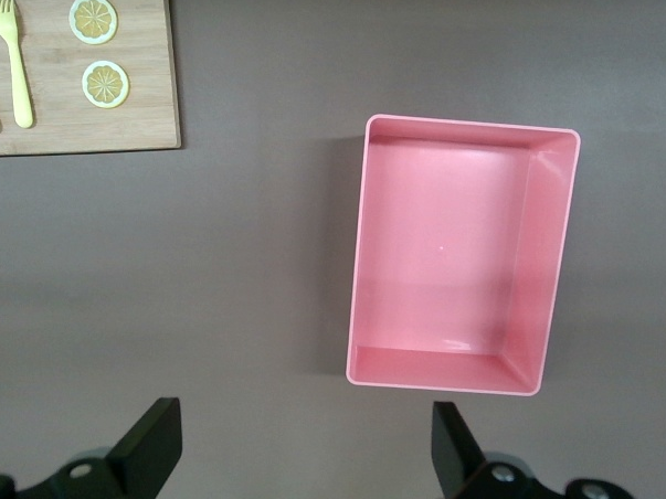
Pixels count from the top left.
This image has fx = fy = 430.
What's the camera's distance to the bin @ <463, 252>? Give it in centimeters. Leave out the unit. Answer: 59.1
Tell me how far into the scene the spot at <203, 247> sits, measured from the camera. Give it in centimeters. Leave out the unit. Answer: 60.1
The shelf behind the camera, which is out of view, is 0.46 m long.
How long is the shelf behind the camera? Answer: The shelf behind the camera is 0.46 m long.
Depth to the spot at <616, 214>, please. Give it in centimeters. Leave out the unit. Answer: 57.9
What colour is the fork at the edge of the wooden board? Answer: The fork is pale yellow.
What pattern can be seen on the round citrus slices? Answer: The slices show segments radiating out from the centre, with a pale rim around them.
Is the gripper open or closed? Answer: Open
